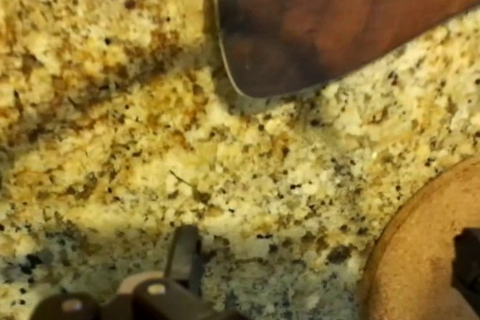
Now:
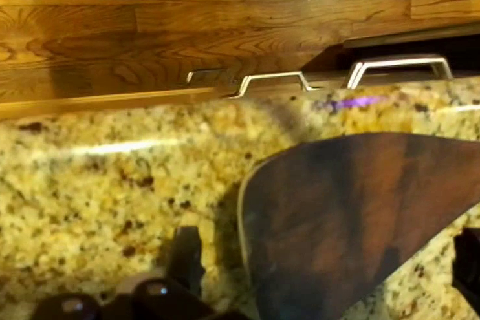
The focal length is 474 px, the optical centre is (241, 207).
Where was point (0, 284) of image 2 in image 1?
[26, 14]
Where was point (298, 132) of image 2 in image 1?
out of view
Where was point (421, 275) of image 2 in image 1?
[393, 83]
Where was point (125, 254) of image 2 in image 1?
[126, 8]
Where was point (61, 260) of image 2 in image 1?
[74, 3]
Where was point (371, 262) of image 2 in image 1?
[338, 47]
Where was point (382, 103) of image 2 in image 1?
out of view
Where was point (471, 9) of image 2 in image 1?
out of view
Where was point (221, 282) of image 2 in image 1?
[207, 52]
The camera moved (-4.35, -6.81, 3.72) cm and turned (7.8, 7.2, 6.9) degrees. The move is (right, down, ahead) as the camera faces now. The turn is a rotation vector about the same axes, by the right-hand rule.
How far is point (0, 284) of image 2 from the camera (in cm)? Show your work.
Match in image 1: (26, 14)
Lens distortion: small
Without the rotation = (26, 14) rotated by (-7.8, -7.2, -6.9) degrees = (-58, 106)
Shift in y = 106 - 284 = -178 px
Pixels from centre = 106 - 207 = -101 px
Depth = (focal length · move down - pixels from centre · move ahead) / shift = (474 · (-6.81) - (-101) · 3.72) / (-178) = (-3227.94 - (-375.72)) / (-178) = -2852.22 / (-178) = 16.0 cm
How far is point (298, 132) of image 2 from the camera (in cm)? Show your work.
Match in image 1: out of view, so can't triangulate
Estimated depth ≈ 18.5 cm
